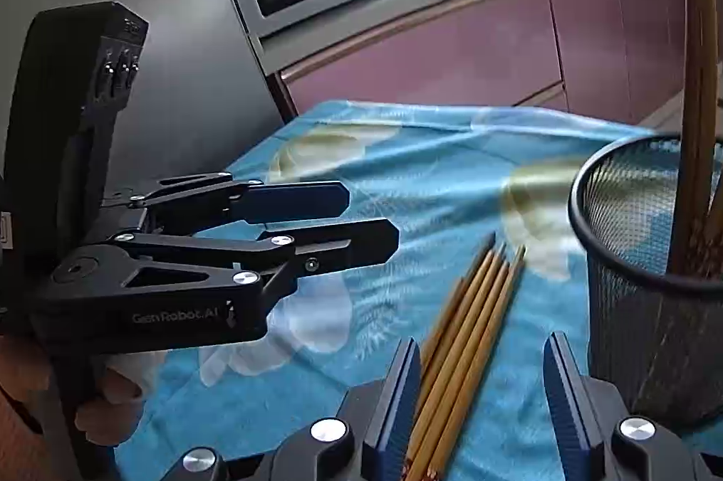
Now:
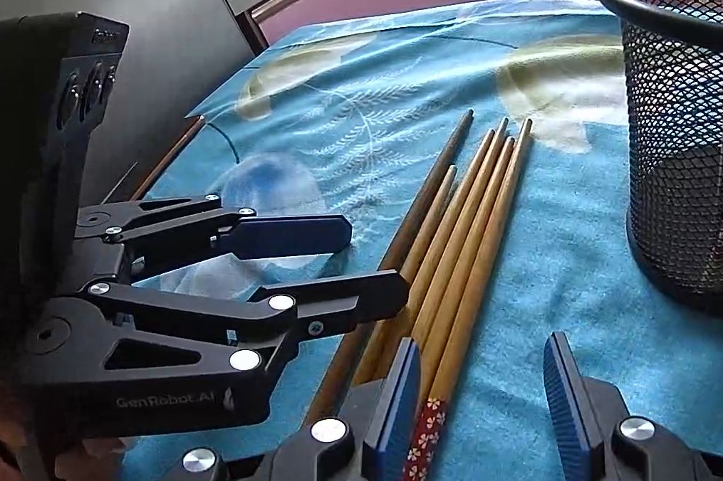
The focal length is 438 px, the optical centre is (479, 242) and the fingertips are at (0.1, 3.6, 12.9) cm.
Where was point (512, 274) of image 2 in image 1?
[496, 381]
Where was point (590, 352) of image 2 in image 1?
[548, 445]
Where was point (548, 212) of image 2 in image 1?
[529, 332]
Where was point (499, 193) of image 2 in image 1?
[493, 311]
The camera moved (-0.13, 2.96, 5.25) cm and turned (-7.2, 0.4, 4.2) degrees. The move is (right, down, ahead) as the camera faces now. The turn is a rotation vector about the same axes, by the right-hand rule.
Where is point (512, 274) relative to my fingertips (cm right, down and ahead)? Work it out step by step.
Match in image 1: (496, 381)
Lens distortion: too large to triangulate
Depth ~ 16.4 cm
Right of the camera = (x - centre x) * depth / focal length = (512 - 479) * 16.4 / 438 = 1.2 cm
Down from the camera = (y - centre y) * depth / focal length = (274 - 242) * 16.4 / 438 = 1.2 cm
Offset = (right, down, depth) - fingertips = (1.2, 1.2, 16.4) - (0.1, 3.6, 12.9) = (1.1, -2.4, 3.5) cm
Would the fingertips close on that exact spot? no
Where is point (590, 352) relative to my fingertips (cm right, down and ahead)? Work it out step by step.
Match in image 1: (548, 445)
Lens distortion: too large to triangulate
Depth ~ 13.5 cm
Right of the camera ~ 3.6 cm
Down from the camera ~ 3.6 cm
Offset = (right, down, depth) - fingertips = (3.6, 3.6, 13.5) - (0.1, 3.6, 12.9) = (3.5, 0.0, 0.6) cm
Would the fingertips close on that exact spot? maybe
